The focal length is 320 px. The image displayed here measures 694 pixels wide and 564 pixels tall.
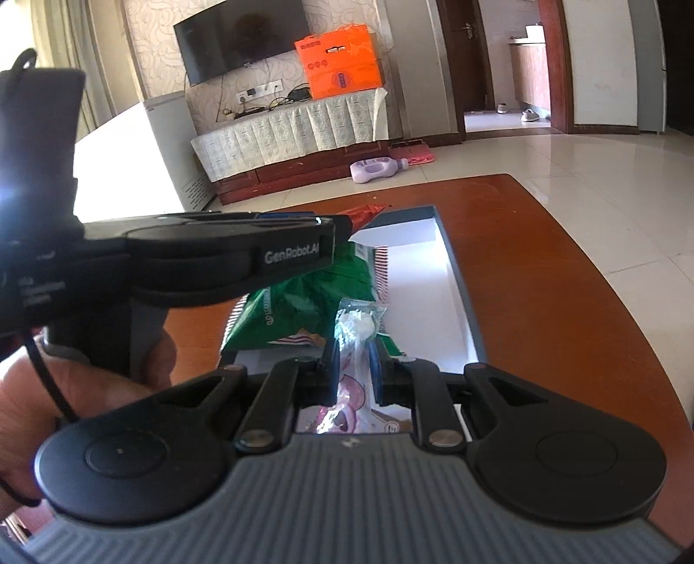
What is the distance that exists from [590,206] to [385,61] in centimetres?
147.5

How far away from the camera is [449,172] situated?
162.5 cm

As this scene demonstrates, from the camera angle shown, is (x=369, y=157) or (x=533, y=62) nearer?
(x=369, y=157)

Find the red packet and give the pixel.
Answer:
[366,213]

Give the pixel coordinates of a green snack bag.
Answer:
(303, 304)

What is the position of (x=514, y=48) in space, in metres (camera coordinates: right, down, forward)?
(1.690, -2.282, 2.447)

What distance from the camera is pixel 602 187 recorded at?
1.20 metres

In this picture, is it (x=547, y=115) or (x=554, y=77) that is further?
(x=547, y=115)

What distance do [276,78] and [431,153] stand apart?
3.765 feet

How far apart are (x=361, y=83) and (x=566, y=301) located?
165.1 centimetres

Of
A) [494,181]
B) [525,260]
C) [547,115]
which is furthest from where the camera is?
[547,115]

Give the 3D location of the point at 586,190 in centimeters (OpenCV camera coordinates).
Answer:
(111.8, -36.5, 120.5)

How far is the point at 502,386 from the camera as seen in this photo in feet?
0.25

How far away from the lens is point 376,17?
1591 millimetres

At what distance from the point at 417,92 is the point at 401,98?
12.3cm

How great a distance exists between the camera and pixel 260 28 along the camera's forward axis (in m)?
1.58

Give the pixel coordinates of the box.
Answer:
(457,278)

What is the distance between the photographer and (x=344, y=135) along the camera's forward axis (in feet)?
5.52

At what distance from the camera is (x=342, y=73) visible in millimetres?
1483

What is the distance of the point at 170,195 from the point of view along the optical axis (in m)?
1.69
